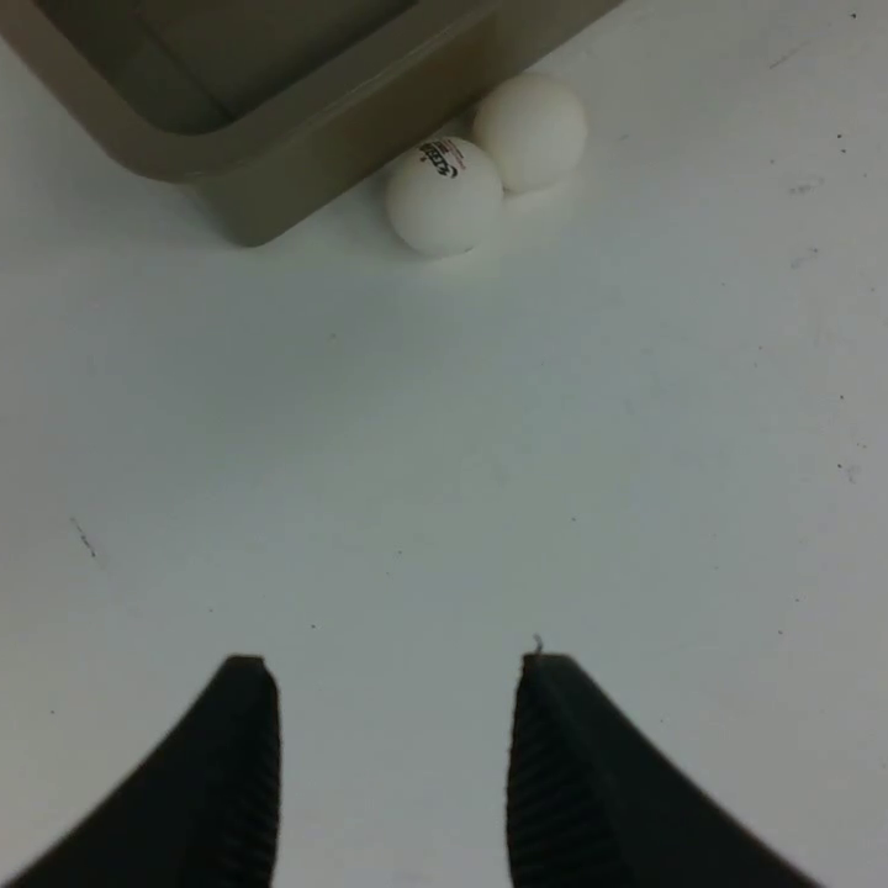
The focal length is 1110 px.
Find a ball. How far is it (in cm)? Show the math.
Location: (530, 121)
Endpoints: (503, 83), (564, 177)
Size in the image = √((564 - 503)² + (177 - 83)²) = 112 px
Physical size ≈ 3.9 cm
Distance from the camera = focal length · physical size / size in the image = 1110 · 3.9 / 112 = 38.7 cm
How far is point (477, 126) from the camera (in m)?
0.39
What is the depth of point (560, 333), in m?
0.39
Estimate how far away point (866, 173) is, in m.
0.41
